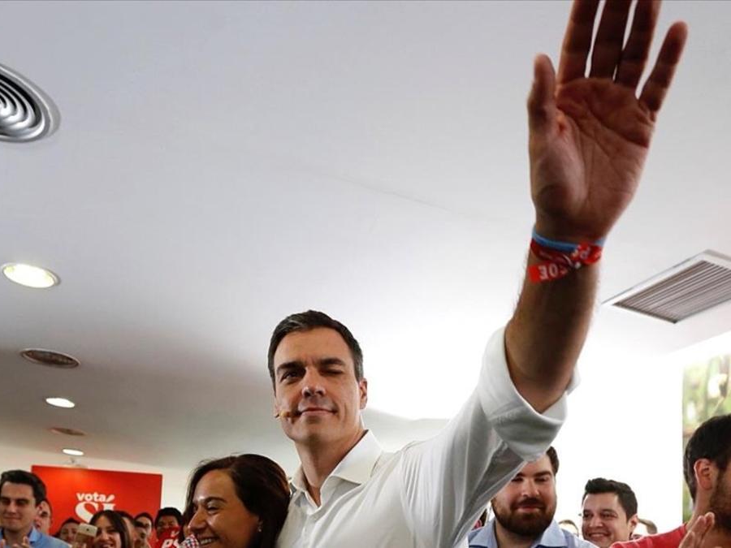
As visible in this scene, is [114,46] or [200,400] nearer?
[114,46]

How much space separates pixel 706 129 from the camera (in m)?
2.15

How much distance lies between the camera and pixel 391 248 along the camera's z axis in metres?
3.04

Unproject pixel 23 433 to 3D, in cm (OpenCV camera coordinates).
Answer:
(-347, 162, 834)

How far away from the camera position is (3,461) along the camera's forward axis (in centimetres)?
1126

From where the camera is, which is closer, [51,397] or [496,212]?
[496,212]

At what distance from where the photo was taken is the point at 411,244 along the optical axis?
2.99 meters

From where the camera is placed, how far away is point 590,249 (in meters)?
0.78

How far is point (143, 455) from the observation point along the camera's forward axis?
30.4 feet

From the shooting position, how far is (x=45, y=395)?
621cm

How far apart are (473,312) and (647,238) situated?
105cm

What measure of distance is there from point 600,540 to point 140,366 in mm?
2766

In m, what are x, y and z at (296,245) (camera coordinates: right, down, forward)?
(-0.26, -0.11, 3.11)

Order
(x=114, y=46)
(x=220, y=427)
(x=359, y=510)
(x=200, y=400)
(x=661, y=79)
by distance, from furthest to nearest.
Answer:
(x=220, y=427) → (x=200, y=400) → (x=114, y=46) → (x=359, y=510) → (x=661, y=79)

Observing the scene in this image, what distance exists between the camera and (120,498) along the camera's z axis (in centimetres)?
820

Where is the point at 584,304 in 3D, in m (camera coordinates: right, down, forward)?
(0.20, 0.03, 0.79)

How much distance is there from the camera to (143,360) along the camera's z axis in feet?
15.8

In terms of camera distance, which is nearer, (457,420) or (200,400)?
(457,420)

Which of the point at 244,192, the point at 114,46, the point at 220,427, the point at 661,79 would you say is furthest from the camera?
the point at 220,427

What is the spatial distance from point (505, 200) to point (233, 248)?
1078 mm

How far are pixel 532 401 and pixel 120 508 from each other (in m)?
8.13

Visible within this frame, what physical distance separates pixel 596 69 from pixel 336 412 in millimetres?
784

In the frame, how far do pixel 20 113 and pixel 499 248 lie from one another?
5.36 feet
